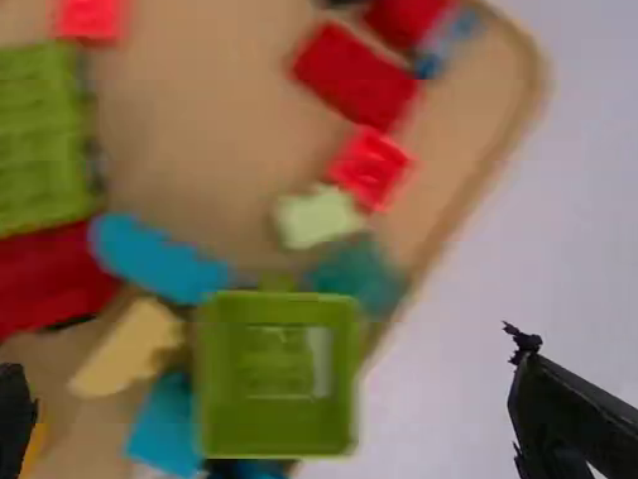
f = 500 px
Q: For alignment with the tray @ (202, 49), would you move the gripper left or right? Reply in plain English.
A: With respect to the fingers, the tray @ (202, 49) is located on the left.
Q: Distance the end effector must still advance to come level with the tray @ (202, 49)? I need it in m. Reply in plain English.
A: The forward distance from the fingertips along the tool axis to the tray @ (202, 49) is 0.204 m.
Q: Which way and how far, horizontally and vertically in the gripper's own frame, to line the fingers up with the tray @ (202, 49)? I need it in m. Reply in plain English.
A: Aligning the claw with the tray @ (202, 49) in the gripper frame takes 0.036 m left and 0.031 m up.
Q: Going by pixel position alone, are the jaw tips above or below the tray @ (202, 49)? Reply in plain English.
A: The jaw tips appear below the tray @ (202, 49) in the image.
